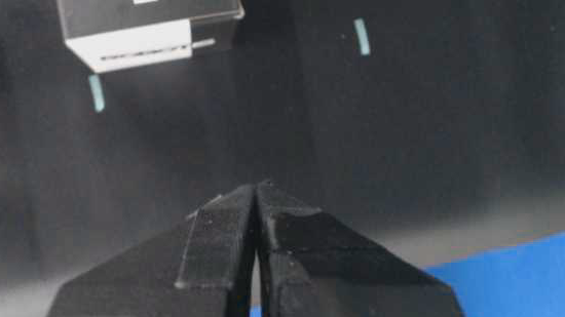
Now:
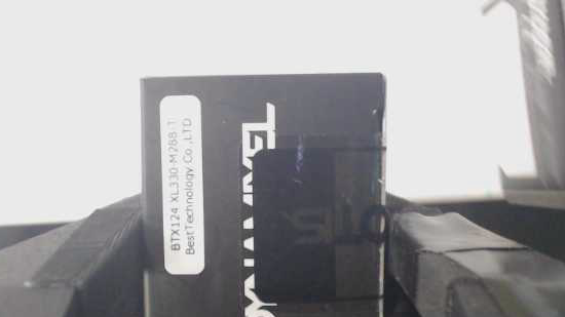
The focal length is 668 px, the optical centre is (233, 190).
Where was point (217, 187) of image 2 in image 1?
out of view
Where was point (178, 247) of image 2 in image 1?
out of view
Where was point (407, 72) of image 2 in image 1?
out of view
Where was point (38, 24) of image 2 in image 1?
out of view
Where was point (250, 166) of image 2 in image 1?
out of view
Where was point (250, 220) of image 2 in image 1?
out of view
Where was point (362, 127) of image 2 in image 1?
out of view
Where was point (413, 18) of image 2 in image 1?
out of view
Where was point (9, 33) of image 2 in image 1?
out of view
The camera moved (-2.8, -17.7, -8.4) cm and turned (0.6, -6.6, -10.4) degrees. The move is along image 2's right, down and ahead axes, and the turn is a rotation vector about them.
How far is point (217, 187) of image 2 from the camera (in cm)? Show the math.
In image 1: out of view, so can't triangulate
Depth by eye ≈ 13.5 cm
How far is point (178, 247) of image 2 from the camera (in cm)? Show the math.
In image 1: out of view, so can't triangulate
Depth by eye ≈ 13.7 cm
